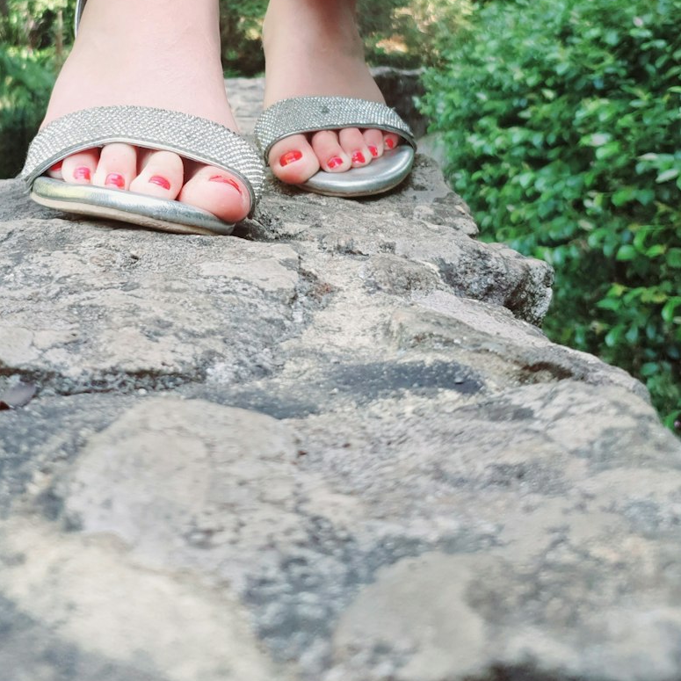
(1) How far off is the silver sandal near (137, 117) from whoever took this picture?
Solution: That's 57.1 cm.
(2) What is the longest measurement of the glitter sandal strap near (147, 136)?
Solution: Roughly 9.3 cm.
